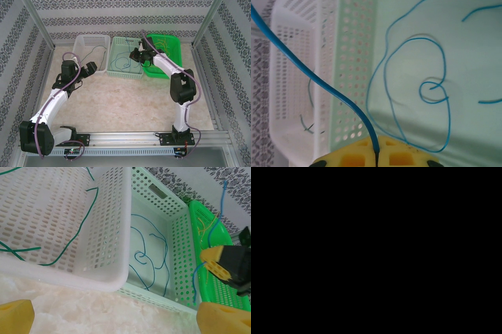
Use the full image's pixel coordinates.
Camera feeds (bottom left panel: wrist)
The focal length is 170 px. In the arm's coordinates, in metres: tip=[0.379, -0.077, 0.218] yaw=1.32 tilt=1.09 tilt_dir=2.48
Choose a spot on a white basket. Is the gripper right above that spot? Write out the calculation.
White basket: pixel (108, 210)
Going straight down, the gripper lands at: (29, 325)
Error right in the picture ≈ 0.081 m
Error up in the picture ≈ 0.207 m
Picture right, in the arm's axes = (cos(yaw), sin(yaw)) = (cos(1.32), sin(1.32)) = (0.248, 0.969)
Picture up, in the arm's axes = (-sin(yaw), cos(yaw)) = (-0.969, 0.248)
Move = error right * picture right + error up * picture up = 0.081 * (0.248, 0.969) + 0.207 * (-0.969, 0.248) = (-0.180, 0.130) m
Goal = tip + move = (0.379, -0.077) + (-0.180, 0.130) = (0.199, 0.053) m
Length of the move = sqrt((-0.180)^2 + 0.130^2) = 0.222 m
Lined up (within 0.02 m)? 0.222 >= 0.02, so no
